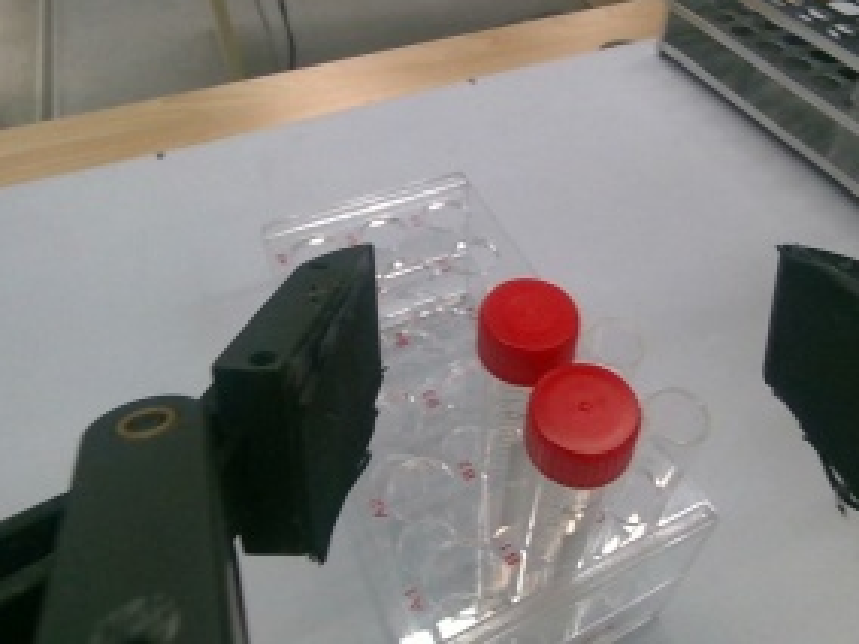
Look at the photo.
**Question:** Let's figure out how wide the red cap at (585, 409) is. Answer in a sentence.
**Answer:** The physical width of the red cap at (585, 409) comes out to 0.8 inches.

